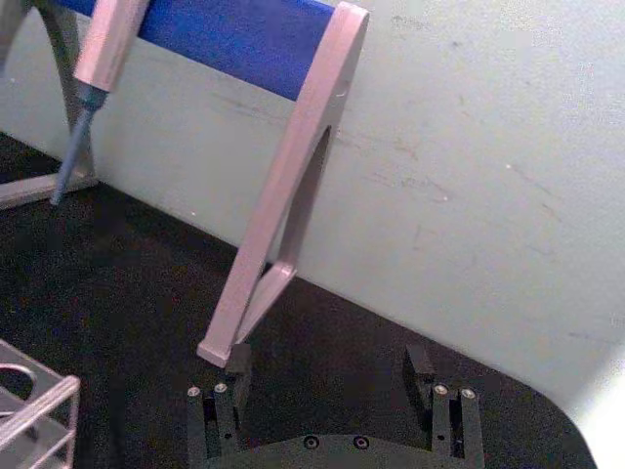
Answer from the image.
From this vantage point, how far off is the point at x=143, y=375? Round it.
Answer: I'd estimate 28 cm.
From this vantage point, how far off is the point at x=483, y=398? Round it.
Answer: I'd estimate 38 cm.
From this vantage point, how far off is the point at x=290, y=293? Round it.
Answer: I'd estimate 43 cm.
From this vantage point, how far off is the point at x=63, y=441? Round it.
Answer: I'd estimate 18 cm.
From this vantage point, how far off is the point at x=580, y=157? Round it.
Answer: I'd estimate 34 cm.
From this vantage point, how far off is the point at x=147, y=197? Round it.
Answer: I'd estimate 49 cm.
